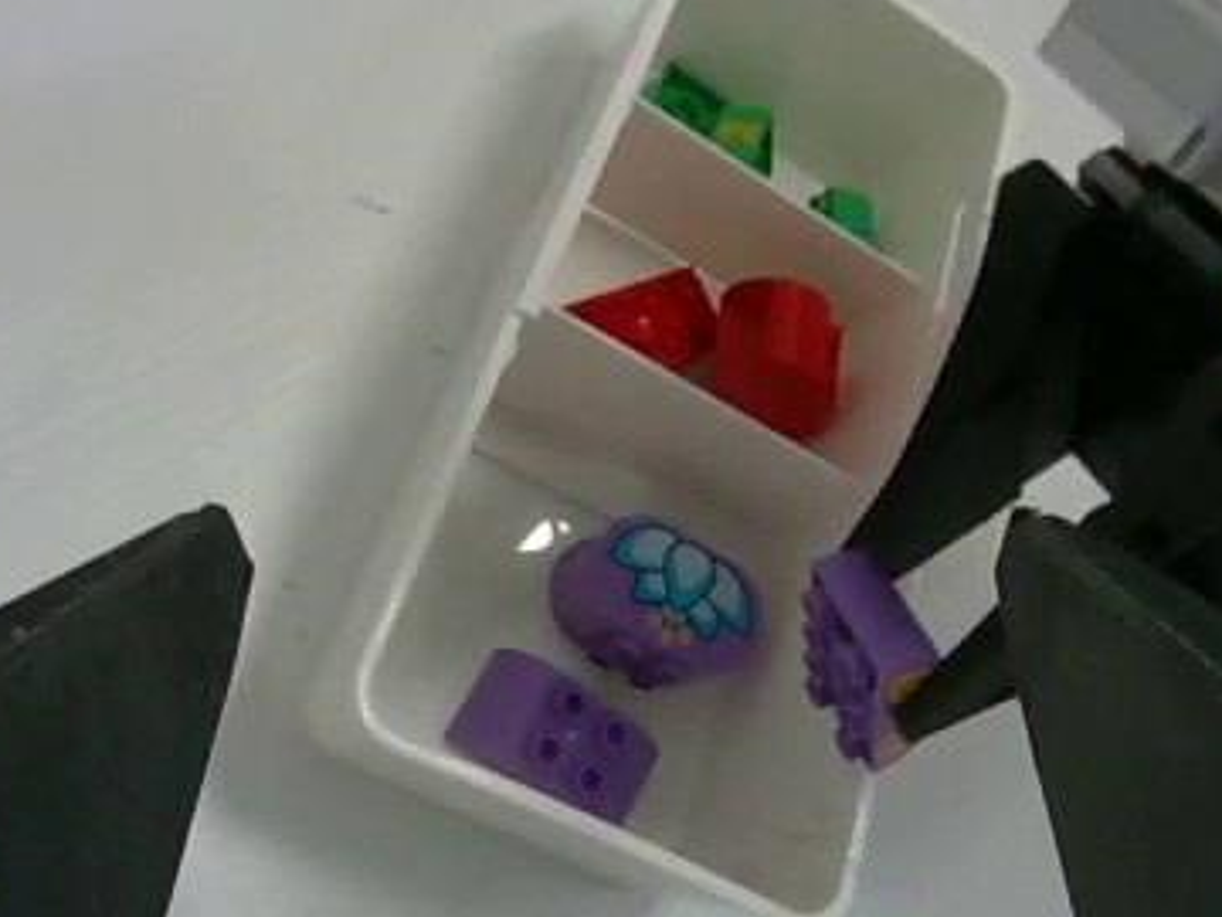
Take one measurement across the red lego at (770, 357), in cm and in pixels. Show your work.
Physical span ≈ 4.1 cm
Edge pixels: (718, 354), (837, 362)
Span in the image = √((837 − 718)² + (362 − 354)²) = 119 px
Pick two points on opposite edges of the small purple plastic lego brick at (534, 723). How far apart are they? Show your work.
Physical span ≈ 5.9 cm
Edge pixels: (470, 691), (646, 779)
Span in the image = √((646 − 470)² + (779 − 691)²) = 197 px
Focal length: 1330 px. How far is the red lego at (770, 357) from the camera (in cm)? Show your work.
Distance from the camera = focal length × physical span ÷ span in the image = 1330 × 4.1 ÷ 119 = 45.8 cm
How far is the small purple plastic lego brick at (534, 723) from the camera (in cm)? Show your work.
Distance from the camera = focal length × physical span ÷ span in the image = 1330 × 5.9 ÷ 197 = 39.8 cm
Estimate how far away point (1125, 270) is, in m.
0.276
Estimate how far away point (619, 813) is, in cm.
39.4
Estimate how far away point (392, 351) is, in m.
0.435
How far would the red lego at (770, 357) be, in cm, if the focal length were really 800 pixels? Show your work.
Distance from the camera = focal length × physical span ÷ span in the image = 800 × 4.1 ÷ 119 = 27.6 cm
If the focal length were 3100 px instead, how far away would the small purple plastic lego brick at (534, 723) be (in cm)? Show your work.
Distance from the camera = focal length × physical span ÷ span in the image = 3100 × 5.9 ÷ 197 = 92.8 cm
